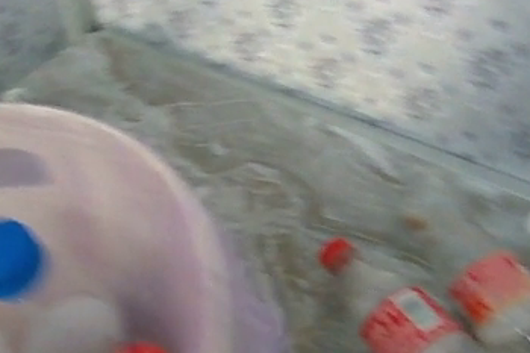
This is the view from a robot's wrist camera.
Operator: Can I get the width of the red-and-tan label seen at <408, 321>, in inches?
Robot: 2.5 inches
